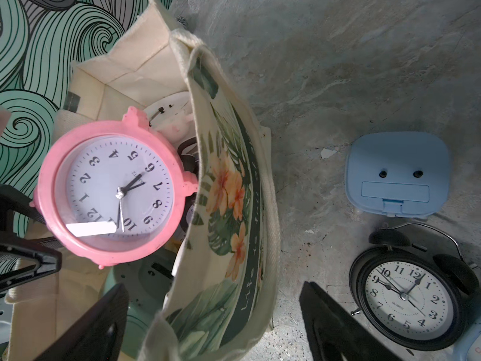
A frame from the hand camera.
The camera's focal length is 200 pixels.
what sideways move puts the gripper in line with the alarm clock @ (116, 184)?
left by 7.4 cm
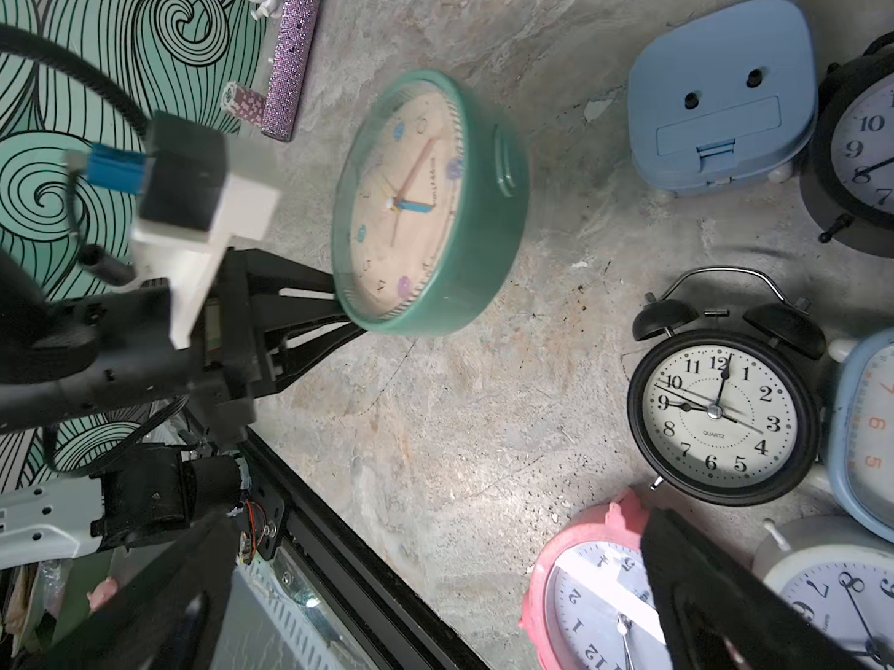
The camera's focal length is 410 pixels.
what sideways move puts the gripper in line with the teal clock @ (431, 195)?
left by 0.2 cm
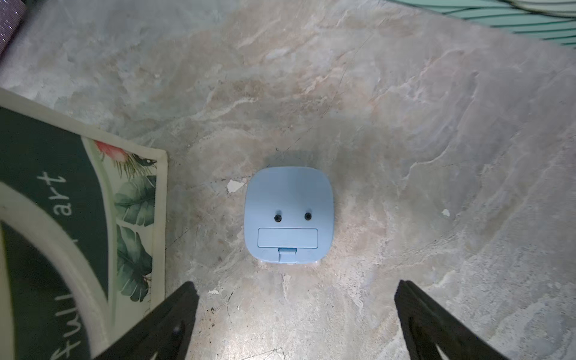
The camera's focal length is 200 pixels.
what sideways move puts the gripper in line with the small blue square clock @ (289, 209)?
left by 0.6 cm
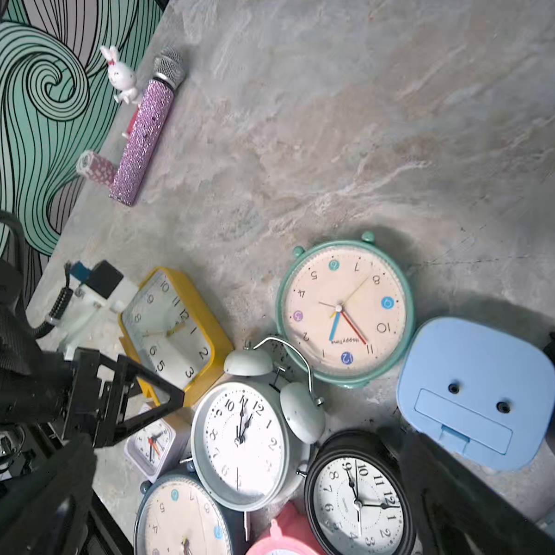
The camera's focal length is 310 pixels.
what sideways move puts the gripper in line with the big teal alarm clock @ (343, 293)?
right by 9.2 cm
